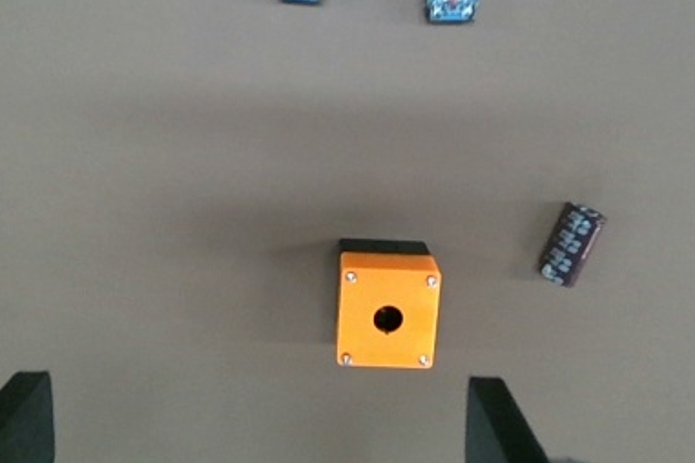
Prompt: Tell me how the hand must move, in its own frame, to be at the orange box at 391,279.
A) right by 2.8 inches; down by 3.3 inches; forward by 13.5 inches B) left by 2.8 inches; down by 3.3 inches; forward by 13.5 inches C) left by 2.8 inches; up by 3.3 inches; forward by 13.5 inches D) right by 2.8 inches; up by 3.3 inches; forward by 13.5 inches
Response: A

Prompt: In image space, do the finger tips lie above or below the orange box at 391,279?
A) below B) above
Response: A

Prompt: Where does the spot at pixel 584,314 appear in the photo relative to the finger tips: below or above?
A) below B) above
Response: B

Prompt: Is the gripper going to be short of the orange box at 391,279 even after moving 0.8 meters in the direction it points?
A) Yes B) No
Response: B

